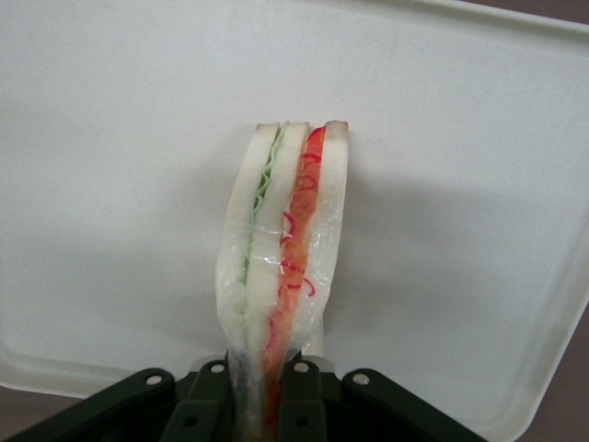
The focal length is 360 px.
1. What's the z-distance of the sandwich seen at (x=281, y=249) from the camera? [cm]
13.4
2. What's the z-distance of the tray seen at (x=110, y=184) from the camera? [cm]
20.5
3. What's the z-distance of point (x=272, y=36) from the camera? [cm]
18.0
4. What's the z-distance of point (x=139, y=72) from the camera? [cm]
18.6
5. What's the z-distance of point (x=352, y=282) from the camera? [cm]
22.0
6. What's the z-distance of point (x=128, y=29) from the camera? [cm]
18.0
